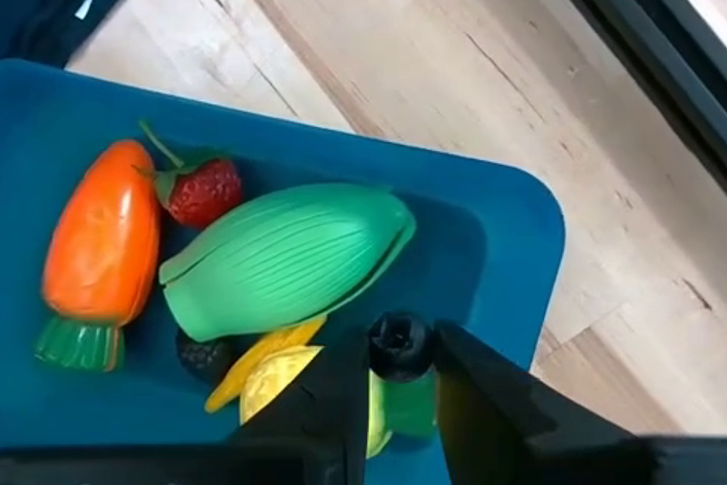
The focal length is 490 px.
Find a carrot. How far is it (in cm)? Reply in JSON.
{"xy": [102, 254], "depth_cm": 18.4}
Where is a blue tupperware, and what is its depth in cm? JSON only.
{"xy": [41, 118], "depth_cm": 17.0}
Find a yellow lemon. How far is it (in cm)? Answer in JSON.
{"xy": [280, 367], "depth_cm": 16.9}
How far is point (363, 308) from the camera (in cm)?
20.6
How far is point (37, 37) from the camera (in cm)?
21.5
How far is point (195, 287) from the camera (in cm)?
16.9
